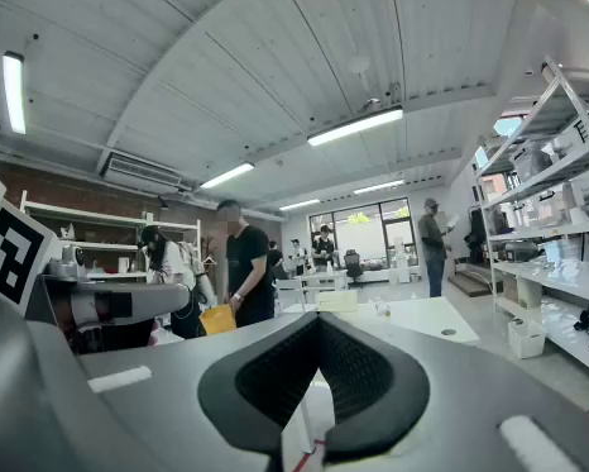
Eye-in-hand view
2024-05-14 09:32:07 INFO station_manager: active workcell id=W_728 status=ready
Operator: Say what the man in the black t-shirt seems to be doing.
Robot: He seems to be handling a yellow-orange bag or package.
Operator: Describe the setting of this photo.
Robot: It is an indoor workshop or lab-like room with shelves, white tables and strip lights on the ceiling.
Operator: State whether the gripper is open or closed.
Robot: The gripper's black fingers meet at their tips, so it looks closed.
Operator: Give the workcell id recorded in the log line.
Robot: The workcell id is W_728.
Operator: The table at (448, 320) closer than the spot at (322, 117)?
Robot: yes
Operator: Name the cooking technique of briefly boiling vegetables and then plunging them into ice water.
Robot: Blanching
